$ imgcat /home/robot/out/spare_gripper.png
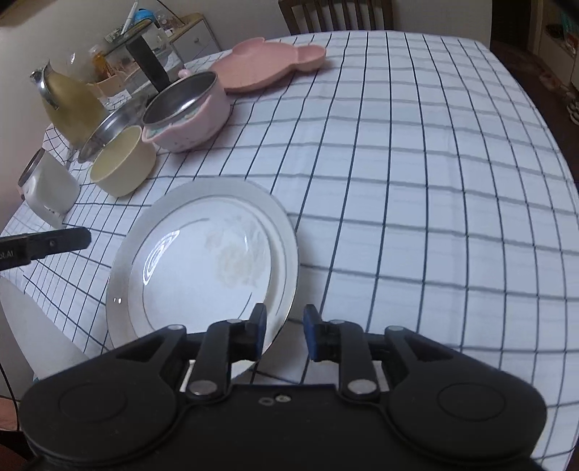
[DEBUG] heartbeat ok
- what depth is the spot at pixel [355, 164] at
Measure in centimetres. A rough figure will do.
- 26 centimeters
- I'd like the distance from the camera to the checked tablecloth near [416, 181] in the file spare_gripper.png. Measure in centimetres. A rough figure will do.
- 23 centimeters
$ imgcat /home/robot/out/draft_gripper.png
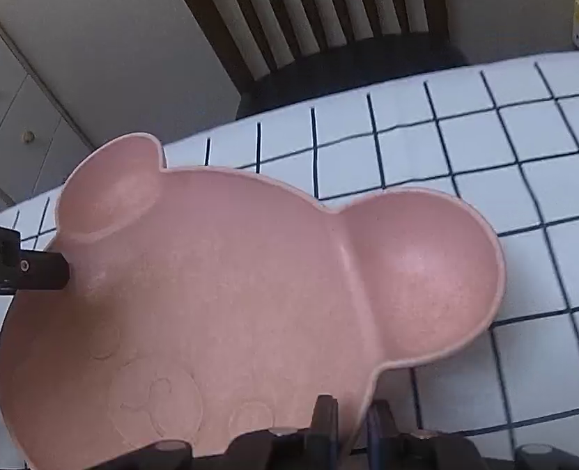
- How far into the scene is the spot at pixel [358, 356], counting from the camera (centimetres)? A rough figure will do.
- 16 centimeters
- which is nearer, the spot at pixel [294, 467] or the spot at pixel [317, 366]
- The spot at pixel [294, 467]
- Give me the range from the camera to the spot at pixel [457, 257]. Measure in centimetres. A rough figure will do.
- 16 centimeters
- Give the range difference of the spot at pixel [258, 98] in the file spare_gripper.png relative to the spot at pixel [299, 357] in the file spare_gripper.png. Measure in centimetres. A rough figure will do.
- 17 centimeters
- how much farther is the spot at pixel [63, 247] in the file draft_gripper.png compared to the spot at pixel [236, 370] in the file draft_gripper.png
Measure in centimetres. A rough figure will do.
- 3 centimeters
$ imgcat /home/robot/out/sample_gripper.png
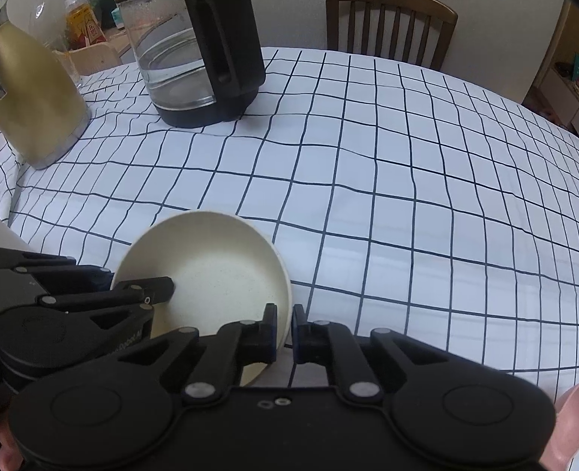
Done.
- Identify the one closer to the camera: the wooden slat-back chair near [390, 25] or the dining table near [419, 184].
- The dining table
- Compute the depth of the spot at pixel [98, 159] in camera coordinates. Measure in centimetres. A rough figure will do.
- 29 centimeters
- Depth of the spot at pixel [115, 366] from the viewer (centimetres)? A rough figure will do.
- 6 centimeters
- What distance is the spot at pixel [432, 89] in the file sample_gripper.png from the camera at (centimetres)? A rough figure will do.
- 32 centimeters
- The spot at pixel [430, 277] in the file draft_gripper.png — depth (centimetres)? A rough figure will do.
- 17 centimeters
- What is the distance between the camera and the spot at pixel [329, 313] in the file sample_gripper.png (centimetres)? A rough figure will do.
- 19 centimeters
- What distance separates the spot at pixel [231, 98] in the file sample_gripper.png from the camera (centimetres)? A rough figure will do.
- 26 centimeters
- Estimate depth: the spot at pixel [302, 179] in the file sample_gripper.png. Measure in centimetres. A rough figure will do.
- 25 centimeters
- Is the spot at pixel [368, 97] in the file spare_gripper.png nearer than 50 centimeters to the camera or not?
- Yep
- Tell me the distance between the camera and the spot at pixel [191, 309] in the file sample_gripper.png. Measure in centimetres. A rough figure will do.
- 17 centimeters
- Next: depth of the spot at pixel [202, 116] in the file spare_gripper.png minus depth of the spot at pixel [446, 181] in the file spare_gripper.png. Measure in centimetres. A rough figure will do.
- 6 centimeters
